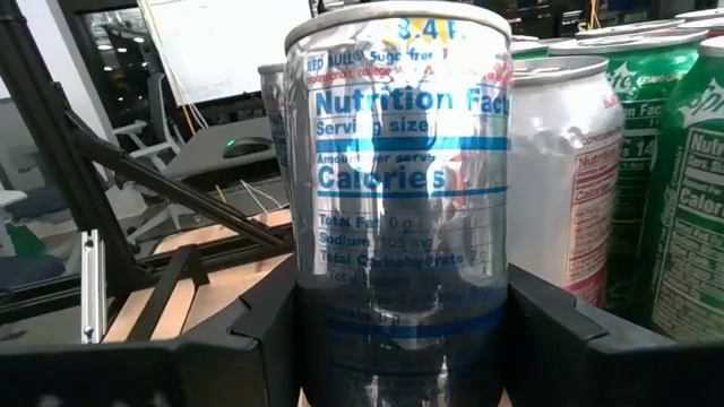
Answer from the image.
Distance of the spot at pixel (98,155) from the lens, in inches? 19in
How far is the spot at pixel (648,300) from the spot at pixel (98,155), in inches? 23in
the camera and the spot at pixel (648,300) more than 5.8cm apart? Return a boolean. true
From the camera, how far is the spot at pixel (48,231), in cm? 289cm
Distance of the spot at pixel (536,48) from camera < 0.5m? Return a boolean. true
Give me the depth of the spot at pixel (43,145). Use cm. 44cm
